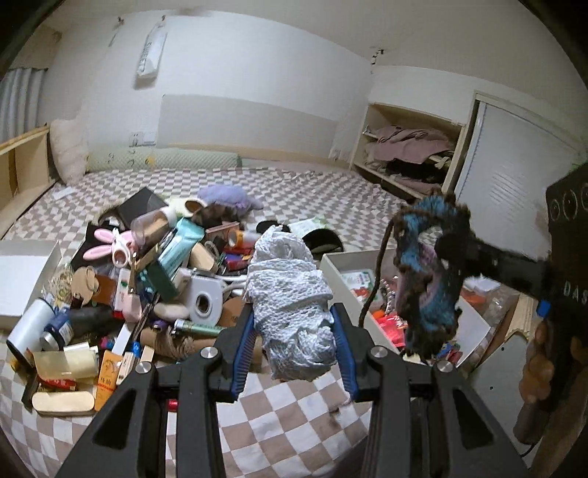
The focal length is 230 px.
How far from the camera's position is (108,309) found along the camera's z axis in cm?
26.7

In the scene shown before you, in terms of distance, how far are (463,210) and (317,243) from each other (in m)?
0.47

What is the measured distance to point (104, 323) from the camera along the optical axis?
0.26 m

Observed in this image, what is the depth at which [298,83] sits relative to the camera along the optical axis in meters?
1.09

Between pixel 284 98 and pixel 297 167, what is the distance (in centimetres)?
44.8

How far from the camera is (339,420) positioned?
254mm

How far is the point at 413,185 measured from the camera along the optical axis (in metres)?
1.24

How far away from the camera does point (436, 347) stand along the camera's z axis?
0.359 feet

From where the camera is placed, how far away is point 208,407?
0.05 metres

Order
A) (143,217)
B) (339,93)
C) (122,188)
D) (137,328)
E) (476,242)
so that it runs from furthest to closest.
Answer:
(339,93) → (122,188) → (143,217) → (137,328) → (476,242)

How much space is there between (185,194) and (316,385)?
77.1cm

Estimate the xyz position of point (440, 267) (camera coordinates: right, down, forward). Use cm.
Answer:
(8.7, 0.8, 11.2)

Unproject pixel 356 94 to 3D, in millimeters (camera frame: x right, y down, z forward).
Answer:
(453, -1114, 1259)

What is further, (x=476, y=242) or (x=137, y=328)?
(x=137, y=328)

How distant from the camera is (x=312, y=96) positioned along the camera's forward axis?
1169 millimetres

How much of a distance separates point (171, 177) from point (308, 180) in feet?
2.28

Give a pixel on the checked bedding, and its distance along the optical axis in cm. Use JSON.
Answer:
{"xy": [294, 416], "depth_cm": 25.2}

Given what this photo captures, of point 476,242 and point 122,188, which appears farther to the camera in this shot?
point 122,188
